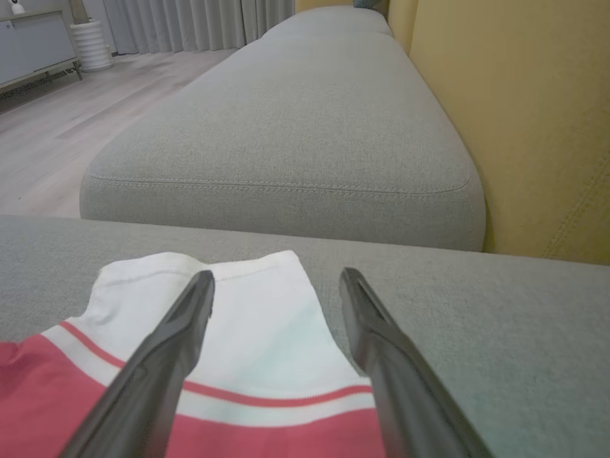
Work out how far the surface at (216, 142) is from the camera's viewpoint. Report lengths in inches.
16.2 in.
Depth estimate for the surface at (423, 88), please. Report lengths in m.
0.628 m.
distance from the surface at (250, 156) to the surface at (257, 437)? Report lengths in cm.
32.6 cm.
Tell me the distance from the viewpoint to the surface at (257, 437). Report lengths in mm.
118 mm.
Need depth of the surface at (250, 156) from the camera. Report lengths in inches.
15.3 in.
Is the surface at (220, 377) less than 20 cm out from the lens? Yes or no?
Yes.
